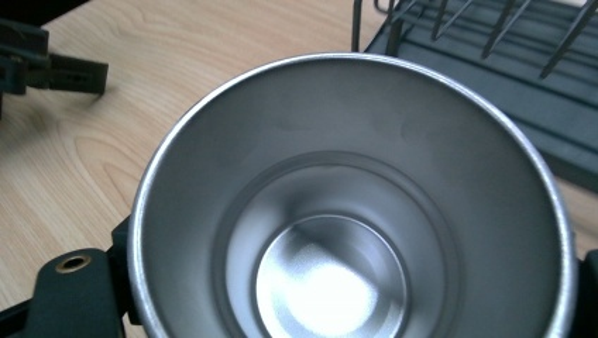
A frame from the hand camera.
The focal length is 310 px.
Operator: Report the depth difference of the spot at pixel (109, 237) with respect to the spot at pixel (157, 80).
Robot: -7.1 cm
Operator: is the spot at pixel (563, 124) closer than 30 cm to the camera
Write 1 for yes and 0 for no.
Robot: 1
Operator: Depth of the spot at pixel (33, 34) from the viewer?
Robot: 25.8 cm
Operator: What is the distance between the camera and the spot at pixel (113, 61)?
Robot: 26.2 cm
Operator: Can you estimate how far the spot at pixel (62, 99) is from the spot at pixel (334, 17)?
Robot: 23.3 cm
